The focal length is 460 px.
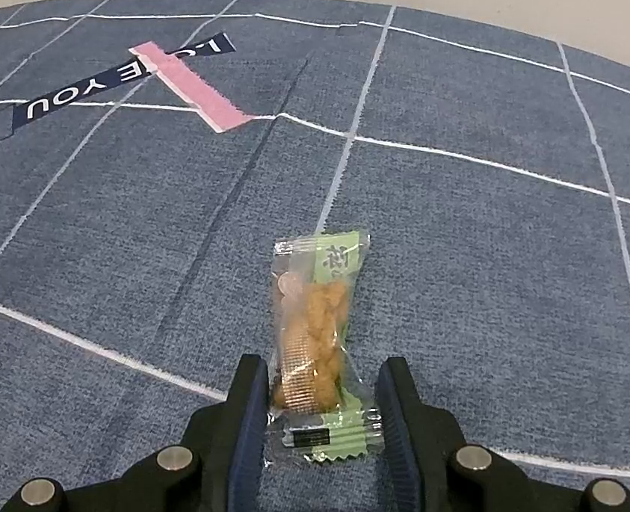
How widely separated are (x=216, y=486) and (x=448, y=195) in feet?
0.463

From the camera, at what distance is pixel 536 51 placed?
26.9 centimetres

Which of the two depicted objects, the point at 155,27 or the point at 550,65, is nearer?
the point at 550,65

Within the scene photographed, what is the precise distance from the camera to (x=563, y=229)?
16.5cm

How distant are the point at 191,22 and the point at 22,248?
20.8 centimetres

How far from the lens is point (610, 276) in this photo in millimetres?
151

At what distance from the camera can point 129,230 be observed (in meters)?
0.162

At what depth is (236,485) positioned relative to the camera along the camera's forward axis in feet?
0.240

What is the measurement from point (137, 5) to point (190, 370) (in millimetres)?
322

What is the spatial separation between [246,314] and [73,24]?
1.041 feet

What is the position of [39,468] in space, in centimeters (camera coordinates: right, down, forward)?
(-8.0, 6.1, 10.5)

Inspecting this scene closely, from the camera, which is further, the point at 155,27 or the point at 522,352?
the point at 155,27

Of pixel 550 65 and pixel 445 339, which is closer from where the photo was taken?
pixel 445 339

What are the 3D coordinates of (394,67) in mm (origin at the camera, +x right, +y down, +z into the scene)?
(44, -105, 240)

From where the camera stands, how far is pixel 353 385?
12.3 centimetres

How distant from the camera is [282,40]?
26.1cm

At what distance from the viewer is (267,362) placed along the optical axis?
0.428 ft

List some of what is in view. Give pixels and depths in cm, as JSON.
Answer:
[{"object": "wrapped snack", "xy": [317, 339], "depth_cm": 12.1}]
